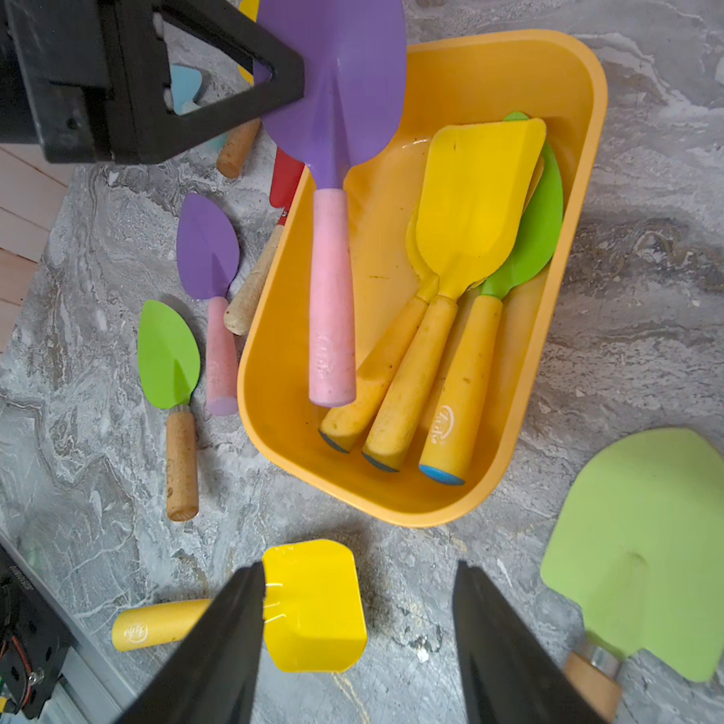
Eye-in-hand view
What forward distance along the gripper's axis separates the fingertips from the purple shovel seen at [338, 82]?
160 millimetres.
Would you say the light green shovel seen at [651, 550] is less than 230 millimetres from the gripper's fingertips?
Yes.
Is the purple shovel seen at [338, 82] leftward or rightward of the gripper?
Left.
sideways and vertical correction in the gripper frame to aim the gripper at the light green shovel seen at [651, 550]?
Right: 139 millimetres / down: 78 millimetres.
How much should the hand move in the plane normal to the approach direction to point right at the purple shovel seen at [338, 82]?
Left: 13 millimetres / up: 110 millimetres.
